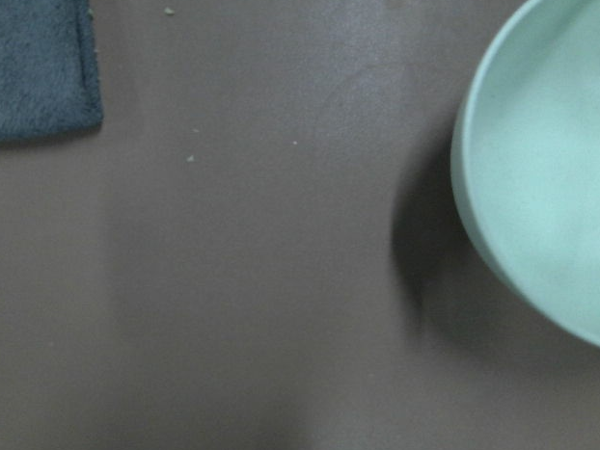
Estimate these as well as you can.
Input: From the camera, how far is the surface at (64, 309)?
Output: About 0.196 m
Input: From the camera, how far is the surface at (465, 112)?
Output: About 0.145 m
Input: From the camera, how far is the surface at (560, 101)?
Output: About 0.198 m
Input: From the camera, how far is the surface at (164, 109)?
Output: About 0.201 m
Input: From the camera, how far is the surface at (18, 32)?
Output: About 0.190 m
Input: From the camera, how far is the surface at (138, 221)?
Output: About 0.199 m
